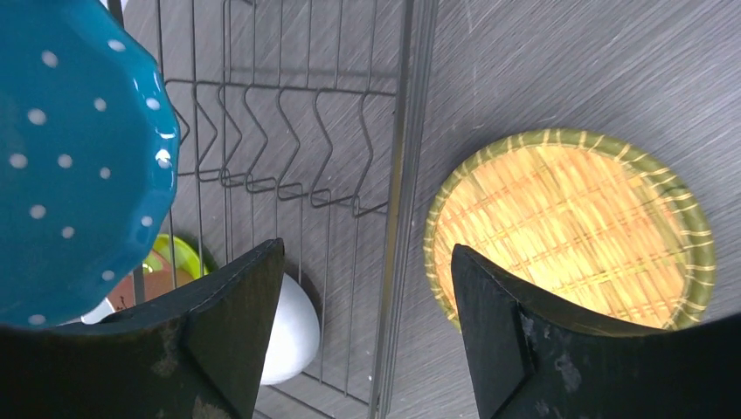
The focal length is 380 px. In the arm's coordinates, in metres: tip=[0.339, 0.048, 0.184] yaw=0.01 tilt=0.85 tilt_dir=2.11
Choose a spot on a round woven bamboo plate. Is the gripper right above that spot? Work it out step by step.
Round woven bamboo plate: pixel (564, 204)
Spot straight below the gripper: (472, 202)
Gap right in the picture ≈ 0.061 m
Gap up in the picture ≈ 0.002 m
Picture right, in the arm's axes = (cos(yaw), sin(yaw)) = (cos(0.01), sin(0.01)) = (1.000, 0.010)
Picture up, in the arm's axes = (-sin(yaw), cos(yaw)) = (-0.010, 1.000)
Move = gap right × picture right + gap up × picture up = 0.061 × (1.000, 0.010) + 0.002 × (-0.010, 1.000) = (0.061, 0.003) m
Goal = tip + move = (0.339, 0.048) + (0.061, 0.003) = (0.400, 0.051) m
Length of the move = √(0.061² + 0.003²) = 0.061 m
Lined up (within 0.02 m)? 0.061 ≥ 0.02, so no
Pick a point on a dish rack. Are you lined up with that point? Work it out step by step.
Dish rack: pixel (297, 78)
Spot straight below the gripper: (472, 202)
Gap right in the picture ≈ -0.170 m
Gap up in the picture ≈ 0.102 m
Picture right, in the arm's axes = (cos(yaw), sin(yaw)) = (cos(0.01), sin(0.01)) = (1.000, 0.010)
Picture up, in the arm's axes = (-sin(yaw), cos(yaw)) = (-0.010, 1.000)
Move = gap right × picture right + gap up × picture up = -0.170 × (1.000, 0.010) + 0.102 × (-0.010, 1.000) = (-0.171, 0.100) m
Goal = tip + move = (0.339, 0.048) + (-0.171, 0.100) = (0.168, 0.148) m
Length of the move = √((-0.171)² + 0.100²) = 0.198 m
Lined up (within 0.02 m)? 0.198 ≥ 0.02, so no
